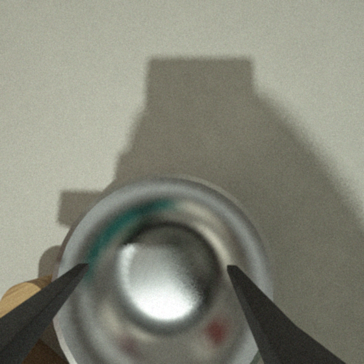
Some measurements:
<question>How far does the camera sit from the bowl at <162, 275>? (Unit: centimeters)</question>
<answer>17.1</answer>
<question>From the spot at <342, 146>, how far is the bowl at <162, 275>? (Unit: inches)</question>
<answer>6.7</answer>
